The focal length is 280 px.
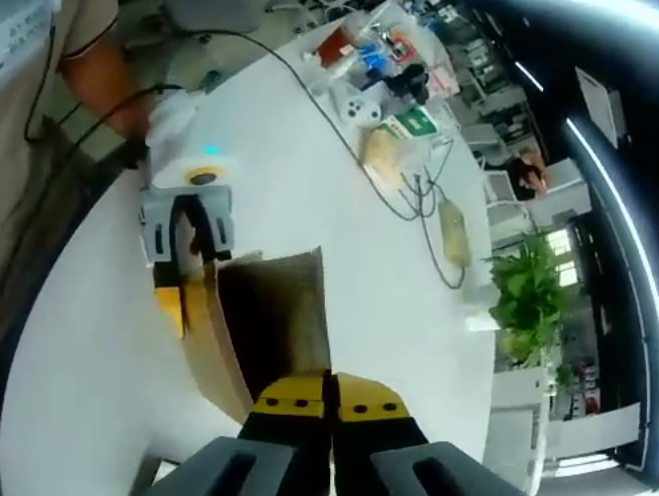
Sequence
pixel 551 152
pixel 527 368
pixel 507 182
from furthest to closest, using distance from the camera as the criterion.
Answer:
pixel 551 152
pixel 507 182
pixel 527 368

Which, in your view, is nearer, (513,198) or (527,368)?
(527,368)

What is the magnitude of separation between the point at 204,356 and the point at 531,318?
0.718m

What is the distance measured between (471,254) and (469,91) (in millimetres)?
5841

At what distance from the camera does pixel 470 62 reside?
448.2cm

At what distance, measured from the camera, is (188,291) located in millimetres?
215

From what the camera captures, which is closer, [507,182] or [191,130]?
[191,130]

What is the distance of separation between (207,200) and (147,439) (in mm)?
254

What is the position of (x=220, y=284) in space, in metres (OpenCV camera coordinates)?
(-0.066, 0.022, 0.161)

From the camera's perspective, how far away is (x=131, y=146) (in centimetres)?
25.0

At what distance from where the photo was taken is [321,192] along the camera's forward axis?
18.65 inches

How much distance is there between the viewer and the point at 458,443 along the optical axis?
1.928 feet

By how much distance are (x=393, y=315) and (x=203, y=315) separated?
0.404m

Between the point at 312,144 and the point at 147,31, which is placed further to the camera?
the point at 147,31

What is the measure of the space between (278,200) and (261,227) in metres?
0.055

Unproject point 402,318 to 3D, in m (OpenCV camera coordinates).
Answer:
(0.145, 0.141, 0.542)

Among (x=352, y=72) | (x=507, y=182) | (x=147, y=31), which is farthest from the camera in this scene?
(x=507, y=182)

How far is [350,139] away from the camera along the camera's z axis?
22.69 inches

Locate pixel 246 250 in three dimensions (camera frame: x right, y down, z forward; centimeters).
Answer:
(-10.4, 0.3, 34.7)

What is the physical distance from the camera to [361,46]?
1.752 feet

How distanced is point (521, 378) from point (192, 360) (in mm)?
3067

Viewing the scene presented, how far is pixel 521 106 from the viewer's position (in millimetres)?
4378

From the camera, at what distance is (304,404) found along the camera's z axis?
83 millimetres
